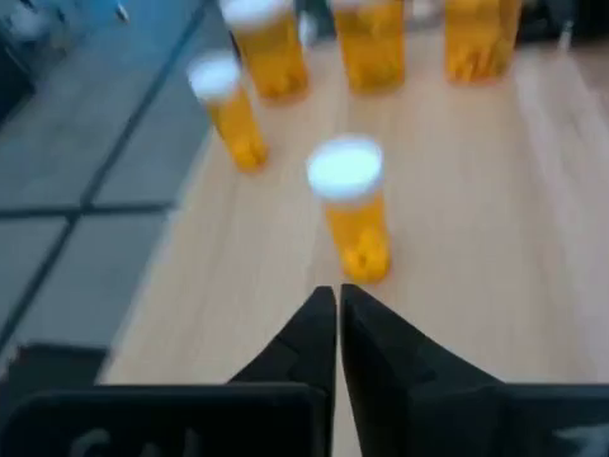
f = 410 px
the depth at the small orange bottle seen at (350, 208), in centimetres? Its depth is about 15.2 centimetres.
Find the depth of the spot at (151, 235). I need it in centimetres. About 168.7 centimetres.
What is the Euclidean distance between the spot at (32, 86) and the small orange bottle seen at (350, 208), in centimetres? approx 350.3 centimetres
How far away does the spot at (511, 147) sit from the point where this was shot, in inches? The depth is 8.4 inches.
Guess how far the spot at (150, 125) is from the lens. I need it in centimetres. It's 225.0 centimetres away.
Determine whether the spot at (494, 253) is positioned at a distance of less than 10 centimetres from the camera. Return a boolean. false
